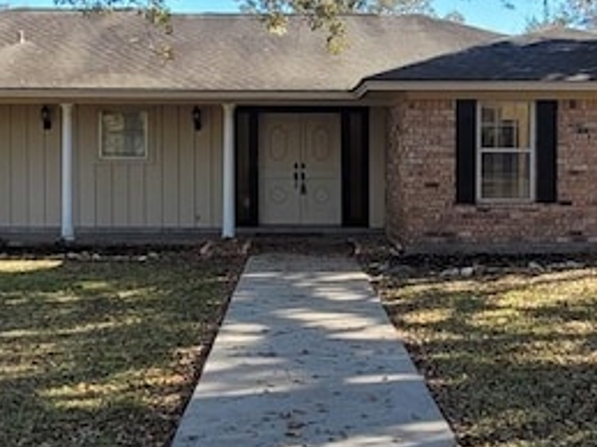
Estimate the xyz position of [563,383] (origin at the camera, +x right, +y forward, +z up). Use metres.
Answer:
(1.78, 6.13, -1.07)

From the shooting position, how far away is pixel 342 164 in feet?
52.0

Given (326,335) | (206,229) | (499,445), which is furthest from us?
(206,229)

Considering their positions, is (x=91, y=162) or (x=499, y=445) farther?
(x=91, y=162)

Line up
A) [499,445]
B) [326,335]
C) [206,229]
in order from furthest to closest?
[206,229] → [326,335] → [499,445]

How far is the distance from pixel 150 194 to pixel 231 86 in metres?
2.75

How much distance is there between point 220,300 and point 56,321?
5.67 feet

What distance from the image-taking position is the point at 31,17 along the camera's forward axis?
17.4 meters

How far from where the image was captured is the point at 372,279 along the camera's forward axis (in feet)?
35.6

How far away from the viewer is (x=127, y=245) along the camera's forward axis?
46.7 feet

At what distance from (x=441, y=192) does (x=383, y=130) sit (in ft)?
10.9

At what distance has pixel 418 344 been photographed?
7.48 metres

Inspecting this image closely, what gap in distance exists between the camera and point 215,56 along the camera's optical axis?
15.6 m

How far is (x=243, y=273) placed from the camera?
1140 centimetres

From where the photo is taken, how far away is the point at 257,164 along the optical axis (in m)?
15.9

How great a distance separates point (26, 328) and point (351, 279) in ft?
12.9

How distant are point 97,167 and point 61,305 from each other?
640 cm

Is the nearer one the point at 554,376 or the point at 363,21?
the point at 554,376

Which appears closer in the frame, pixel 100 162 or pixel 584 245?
pixel 584 245

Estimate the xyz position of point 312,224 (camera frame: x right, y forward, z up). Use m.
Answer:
(0.25, 16.04, -0.01)

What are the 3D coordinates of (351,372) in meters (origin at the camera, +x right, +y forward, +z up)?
(0.38, 6.60, -1.06)

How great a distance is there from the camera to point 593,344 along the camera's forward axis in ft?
23.9

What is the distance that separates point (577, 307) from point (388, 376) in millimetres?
3238
